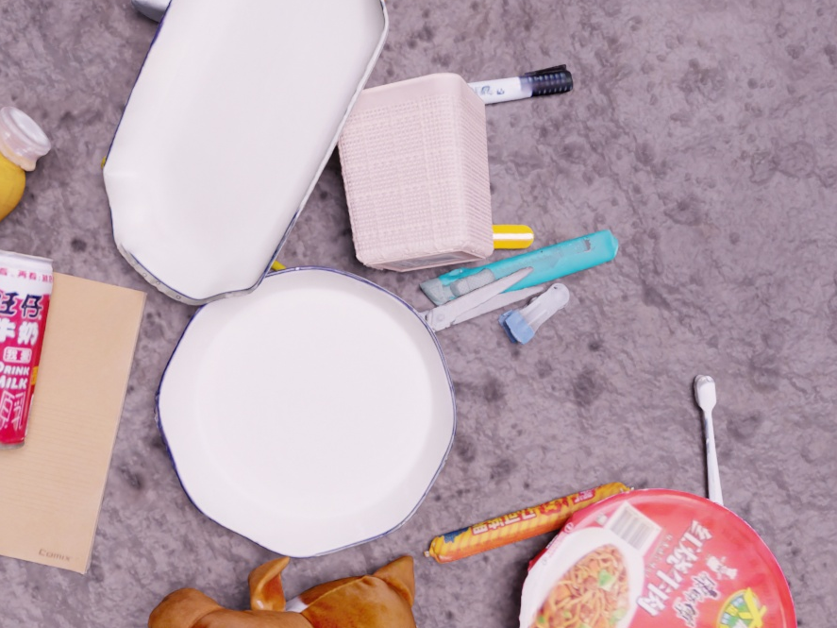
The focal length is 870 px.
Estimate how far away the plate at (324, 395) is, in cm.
61.3
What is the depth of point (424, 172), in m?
0.540
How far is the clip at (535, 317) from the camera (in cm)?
64.3
